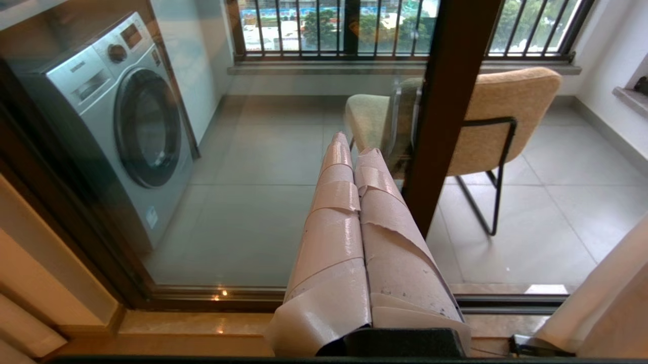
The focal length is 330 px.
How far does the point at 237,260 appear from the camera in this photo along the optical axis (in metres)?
1.12

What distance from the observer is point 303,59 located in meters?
0.63

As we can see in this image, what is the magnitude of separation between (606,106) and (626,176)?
56.4cm

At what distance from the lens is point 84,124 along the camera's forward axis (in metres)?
0.70

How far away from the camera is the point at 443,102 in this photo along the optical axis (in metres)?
0.68

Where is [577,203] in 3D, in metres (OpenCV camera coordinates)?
(1.336, 0.073, 1.701)

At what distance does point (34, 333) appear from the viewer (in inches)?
39.57

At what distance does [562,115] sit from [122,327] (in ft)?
9.14

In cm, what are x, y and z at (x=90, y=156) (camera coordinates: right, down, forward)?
(-55.5, -7.7, 76.1)

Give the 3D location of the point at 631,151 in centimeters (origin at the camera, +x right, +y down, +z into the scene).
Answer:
(186.0, -23.1, 194.5)

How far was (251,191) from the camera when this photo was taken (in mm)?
883

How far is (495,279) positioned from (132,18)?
156.8 centimetres

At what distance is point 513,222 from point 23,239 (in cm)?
189.2

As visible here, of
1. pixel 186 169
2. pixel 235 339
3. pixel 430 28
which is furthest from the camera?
pixel 235 339

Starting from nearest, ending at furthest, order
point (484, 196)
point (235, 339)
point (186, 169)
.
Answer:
point (186, 169)
point (235, 339)
point (484, 196)

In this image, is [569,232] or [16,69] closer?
[16,69]

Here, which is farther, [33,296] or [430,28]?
[33,296]

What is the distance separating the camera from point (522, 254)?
59.82 inches

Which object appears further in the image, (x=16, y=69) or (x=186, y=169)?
(x=186, y=169)

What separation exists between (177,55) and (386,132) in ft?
1.53

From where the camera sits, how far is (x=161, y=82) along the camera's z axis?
25.80 inches

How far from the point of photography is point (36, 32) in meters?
0.56

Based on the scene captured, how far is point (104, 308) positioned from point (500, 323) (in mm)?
1430
